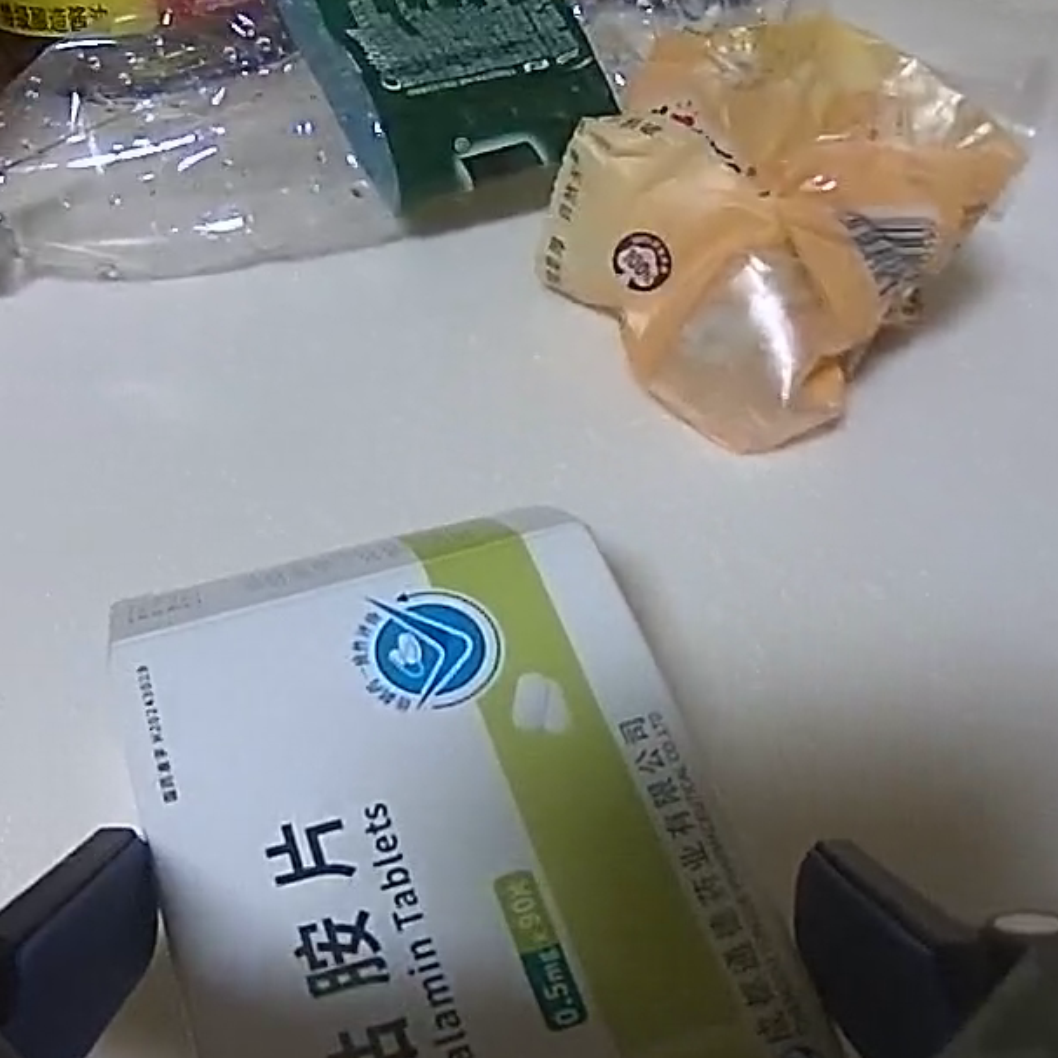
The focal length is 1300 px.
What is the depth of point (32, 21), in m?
0.316
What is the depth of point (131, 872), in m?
0.140
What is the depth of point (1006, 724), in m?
0.202
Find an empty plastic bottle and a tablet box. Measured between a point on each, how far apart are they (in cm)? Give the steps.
Empty plastic bottle: pixel (166, 173), depth ≈ 27.4 cm
Tablet box: pixel (445, 835), depth ≈ 15.1 cm
Gap in the image plane ≈ 13.4 cm
Depth gap = 27.4 − 15.1 = 12.3 cm
Distance = √(gap in the image plane² + depth gap²) = √(13.4² + 12.3²) = 18.2 cm
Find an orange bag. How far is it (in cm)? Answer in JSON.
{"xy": [776, 260], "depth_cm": 22.7}
